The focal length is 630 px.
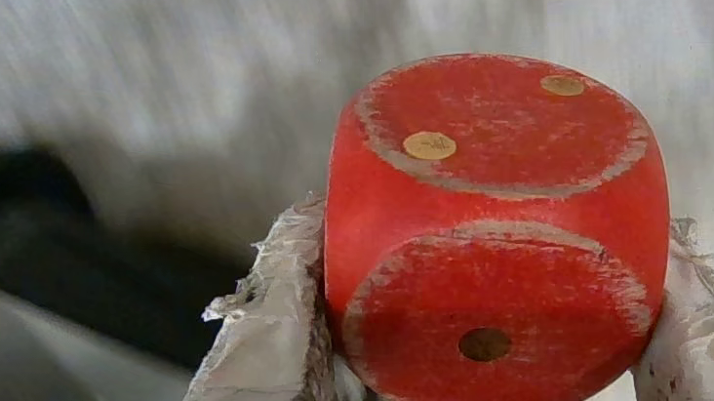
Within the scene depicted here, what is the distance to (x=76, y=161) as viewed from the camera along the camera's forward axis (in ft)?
1.814

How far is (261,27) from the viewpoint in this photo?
1.618 ft

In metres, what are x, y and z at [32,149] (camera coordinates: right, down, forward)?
(-0.267, -0.040, 0.553)

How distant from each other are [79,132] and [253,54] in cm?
16.2

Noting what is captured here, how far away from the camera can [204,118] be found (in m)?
0.526

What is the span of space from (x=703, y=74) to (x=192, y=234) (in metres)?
0.444

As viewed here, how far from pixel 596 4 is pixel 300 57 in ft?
0.739

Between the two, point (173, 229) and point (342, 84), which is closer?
point (342, 84)

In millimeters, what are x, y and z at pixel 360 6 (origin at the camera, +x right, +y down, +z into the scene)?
(4, -143, 479)

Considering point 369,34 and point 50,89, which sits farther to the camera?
point 50,89

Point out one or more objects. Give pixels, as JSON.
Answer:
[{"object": "red die", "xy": [496, 233]}]

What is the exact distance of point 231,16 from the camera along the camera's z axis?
0.492 m

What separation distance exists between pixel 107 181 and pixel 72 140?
4.2cm

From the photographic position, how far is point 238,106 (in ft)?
1.704

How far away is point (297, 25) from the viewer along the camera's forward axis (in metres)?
0.490

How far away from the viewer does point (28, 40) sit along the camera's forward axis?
1.695 feet

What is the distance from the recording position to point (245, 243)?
0.570 m

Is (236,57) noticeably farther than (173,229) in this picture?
No
